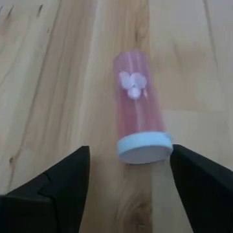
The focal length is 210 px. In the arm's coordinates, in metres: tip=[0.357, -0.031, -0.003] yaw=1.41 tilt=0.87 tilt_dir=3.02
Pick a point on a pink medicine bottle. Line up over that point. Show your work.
Pink medicine bottle: pixel (138, 107)
Where the gripper would land: (130, 155)
Offset right in the picture ≈ 0.006 m
Offset up in the picture ≈ 0.029 m
Picture right, in the arm's axes = (cos(yaw), sin(yaw)) = (cos(1.41), sin(1.41)) = (0.160, 0.987)
Picture up, in the arm's axes = (-sin(yaw), cos(yaw)) = (-0.987, 0.160)
Move = offset right × picture right + offset up × picture up = 0.006 × (0.160, 0.987) + 0.029 × (-0.987, 0.160) = (-0.028, 0.011) m
Target = tip + move = (0.357, -0.031) + (-0.028, 0.011) = (0.329, -0.020) m
Distance to move = √((-0.028)² + 0.011²) = 0.030 m
Lined up before the move (within 0.02 m)? 0.030 ≥ 0.02, so no
